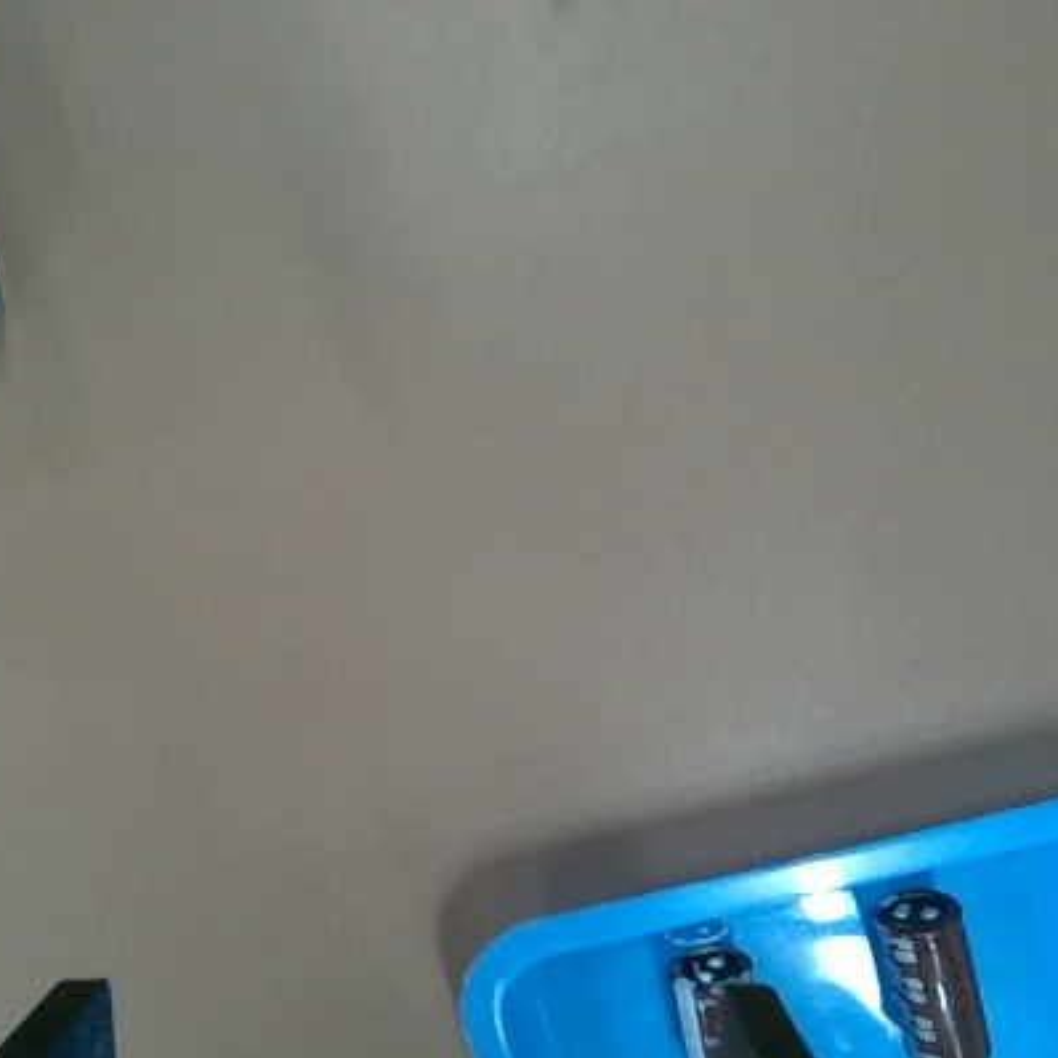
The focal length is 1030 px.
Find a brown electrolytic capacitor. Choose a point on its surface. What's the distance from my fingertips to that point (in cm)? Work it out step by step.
Where the fingertips would meet: pixel (417, 1038), depth ~ 16.4 cm
Brown electrolytic capacitor: pixel (926, 942), depth ~ 35.6 cm
Ahead = object depth - fingertip depth = 35.6 - 16.4 = 19.2 cm
Right of the fingertips ~ 16.5 cm
Down from the fingertips ~ 4.0 cm
Distance = sqrt(ahead**2 + right**2 + down**2) = sqrt(19.2**2 + 16.5**2 + 4.0**2) = 25.6 cm
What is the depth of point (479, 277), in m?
0.334
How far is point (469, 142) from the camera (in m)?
0.325
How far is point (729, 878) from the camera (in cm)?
35.1
